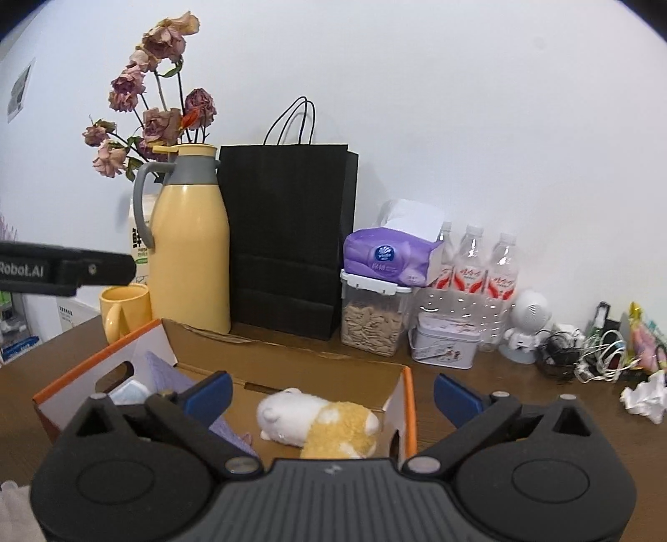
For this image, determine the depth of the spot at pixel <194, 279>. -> 42.4cm
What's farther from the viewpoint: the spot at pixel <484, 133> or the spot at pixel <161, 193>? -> the spot at pixel <484, 133>
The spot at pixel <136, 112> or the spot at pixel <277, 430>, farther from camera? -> the spot at pixel <136, 112>
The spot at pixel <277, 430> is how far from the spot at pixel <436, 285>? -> 37.8cm
